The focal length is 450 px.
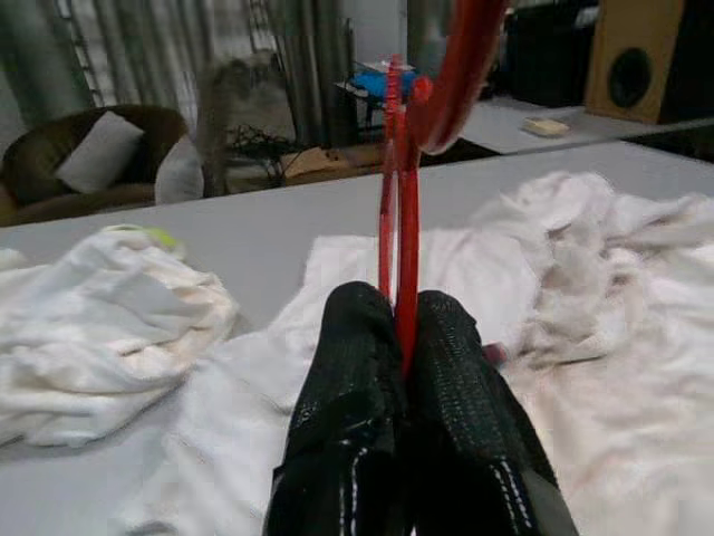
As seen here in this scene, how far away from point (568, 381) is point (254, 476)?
0.185 metres

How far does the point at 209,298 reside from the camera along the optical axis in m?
0.364

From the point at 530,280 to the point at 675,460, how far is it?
0.140 meters

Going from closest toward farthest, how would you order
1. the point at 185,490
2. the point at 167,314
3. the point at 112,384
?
the point at 185,490
the point at 112,384
the point at 167,314

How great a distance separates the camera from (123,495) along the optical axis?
0.245 metres

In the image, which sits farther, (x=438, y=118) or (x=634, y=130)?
(x=634, y=130)

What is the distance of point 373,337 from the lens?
0.071 m

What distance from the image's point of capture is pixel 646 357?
0.939 ft

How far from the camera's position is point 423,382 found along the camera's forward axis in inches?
2.68

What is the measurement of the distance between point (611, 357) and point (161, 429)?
28.7 centimetres

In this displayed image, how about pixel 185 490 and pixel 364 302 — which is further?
pixel 185 490

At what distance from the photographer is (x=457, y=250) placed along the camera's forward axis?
0.378m

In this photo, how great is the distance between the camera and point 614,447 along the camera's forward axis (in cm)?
22.8

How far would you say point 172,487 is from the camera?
0.200m

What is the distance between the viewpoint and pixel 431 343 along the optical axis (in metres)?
0.074

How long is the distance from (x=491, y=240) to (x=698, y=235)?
0.582ft

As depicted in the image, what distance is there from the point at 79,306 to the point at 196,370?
15.3 centimetres

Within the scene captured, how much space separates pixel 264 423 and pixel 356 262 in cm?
21.7

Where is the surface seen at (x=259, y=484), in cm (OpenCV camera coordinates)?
(-4.2, 9.4, 19.8)

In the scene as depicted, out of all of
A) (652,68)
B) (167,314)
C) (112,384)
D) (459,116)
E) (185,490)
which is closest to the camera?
(459,116)

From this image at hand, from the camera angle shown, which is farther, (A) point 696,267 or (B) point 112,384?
(A) point 696,267

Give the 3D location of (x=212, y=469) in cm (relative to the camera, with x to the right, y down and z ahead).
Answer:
(-6.4, 9.1, 20.3)

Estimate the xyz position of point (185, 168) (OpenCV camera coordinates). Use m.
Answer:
(-0.479, -0.280, 1.275)
